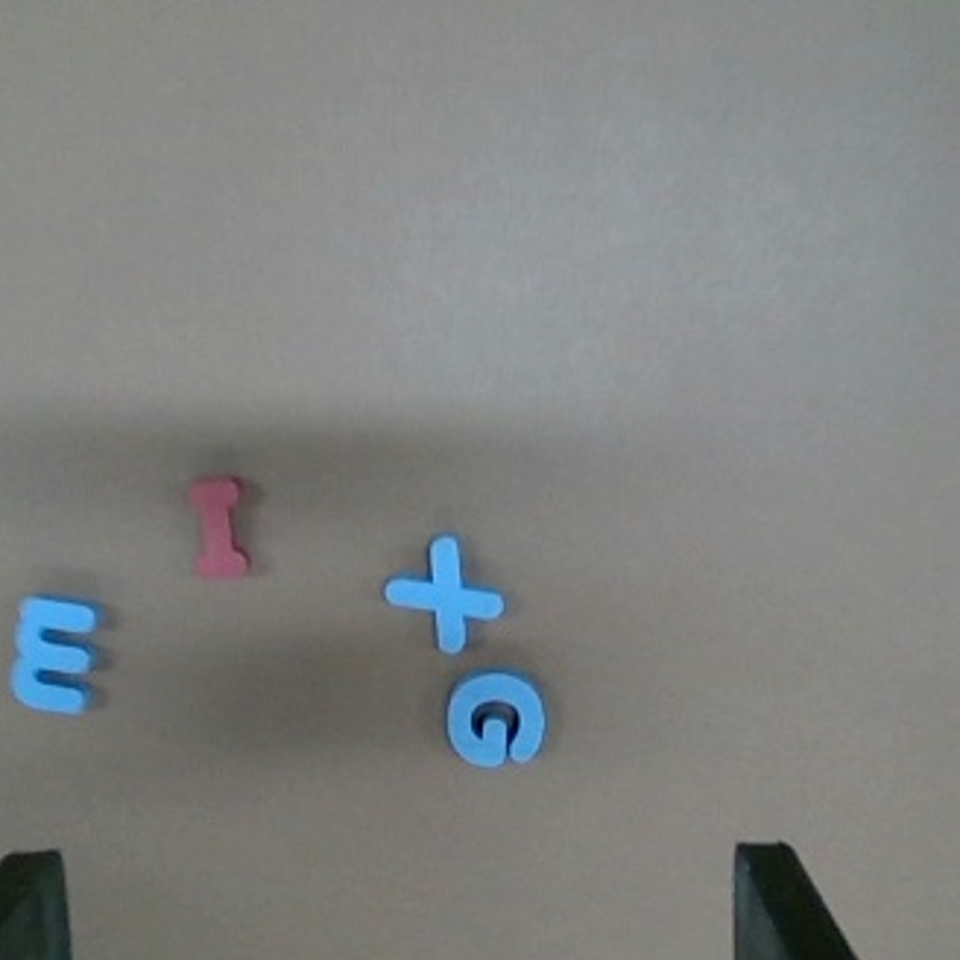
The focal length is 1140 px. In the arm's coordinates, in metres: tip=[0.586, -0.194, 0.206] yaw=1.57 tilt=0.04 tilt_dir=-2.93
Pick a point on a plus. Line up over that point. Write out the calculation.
Plus: at (455, 601)
Going straight down, the gripper lands at: (443, 590)
Error right in the picture ≈ 0.004 m
Error up in the picture ≈ -0.003 m
Picture right, in the arm's axes = (cos(yaw), sin(yaw)) = (cos(1.57), sin(1.57)) = (0.001, 1.000)
Picture up, in the arm's axes = (-sin(yaw), cos(yaw)) = (-1.000, 0.001)
Move = error right * picture right + error up * picture up = 0.004 * (0.001, 1.000) + (-0.003) * (-1.000, 0.001) = (0.003, 0.004) m
New position = tip + move = (0.586, -0.194) + (0.003, 0.004) = (0.589, -0.190) m
Length of the move = sqrt(0.003^2 + 0.004^2) = 0.005 m
Lined up before moving (within 0.02 m)? 0.005 < 0.02, so yes
